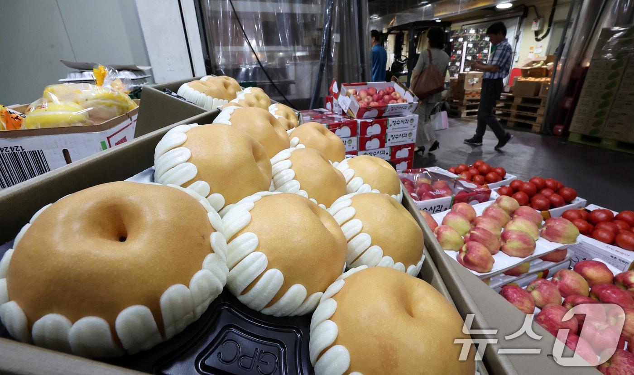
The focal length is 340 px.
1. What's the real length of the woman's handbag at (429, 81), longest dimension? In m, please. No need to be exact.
0.5
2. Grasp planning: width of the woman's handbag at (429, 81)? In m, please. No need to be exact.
0.3
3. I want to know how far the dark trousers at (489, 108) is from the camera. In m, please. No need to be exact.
4.3
